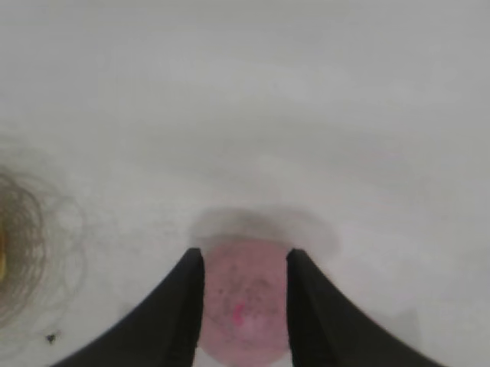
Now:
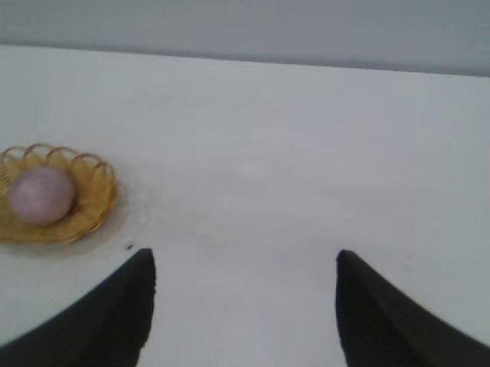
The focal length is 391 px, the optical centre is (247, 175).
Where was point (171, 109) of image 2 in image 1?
[45, 34]
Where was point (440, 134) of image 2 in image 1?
out of view
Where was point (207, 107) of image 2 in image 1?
[114, 27]
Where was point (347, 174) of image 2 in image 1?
[390, 183]
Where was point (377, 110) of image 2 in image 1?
[441, 31]
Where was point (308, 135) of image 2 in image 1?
[315, 94]
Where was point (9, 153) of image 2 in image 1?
out of view
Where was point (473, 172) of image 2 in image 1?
out of view
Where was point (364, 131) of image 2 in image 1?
[418, 83]
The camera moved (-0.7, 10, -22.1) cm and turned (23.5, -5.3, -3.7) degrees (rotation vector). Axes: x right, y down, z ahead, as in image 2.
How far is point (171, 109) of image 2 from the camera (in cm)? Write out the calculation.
In image 1: (45, 34)
Lens distortion: small
With the camera's turn undone = (45, 34) rotated by (-23.5, 5.3, 3.7) degrees = (103, 192)
Disparity in y = 192 - 109 = 83 px
Pixels from centre = 192 - 175 = 17 px
Depth = (focal length × move down - pixels from centre × move ahead) / disparity = (391 × 10 - 17 × (-22.1)) / 83 = (3910 - (-375.7)) / 83 = 4285.7 / 83 = 51.6 cm
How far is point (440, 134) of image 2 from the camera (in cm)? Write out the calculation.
In image 1: out of view, so can't triangulate
Depth by eye ≈ 44.4 cm
